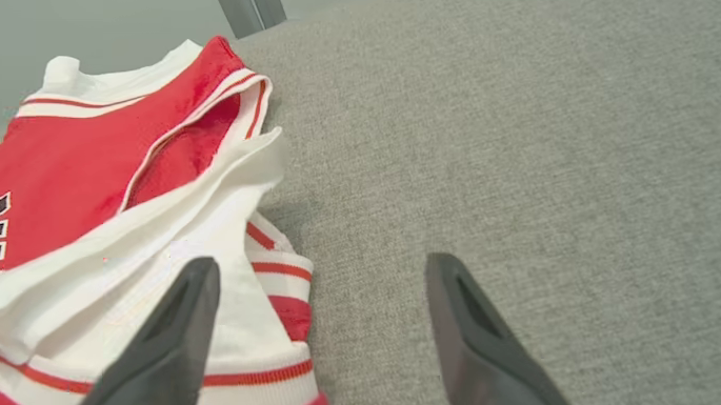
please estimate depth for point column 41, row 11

about 615 millimetres

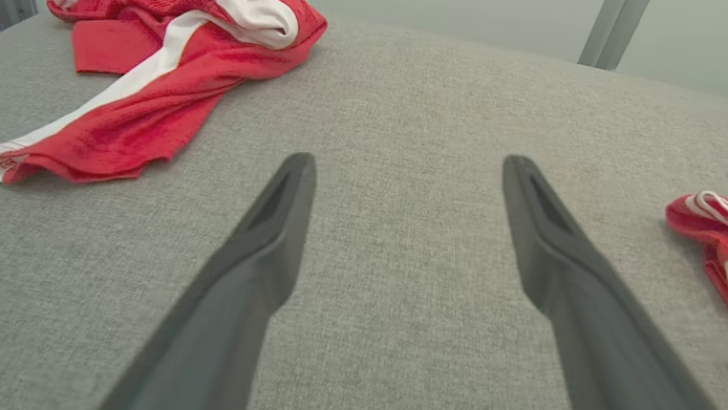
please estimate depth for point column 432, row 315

about 208 millimetres

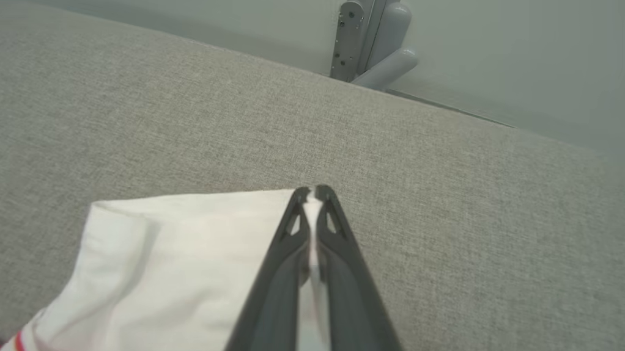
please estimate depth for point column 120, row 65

about 188 millimetres

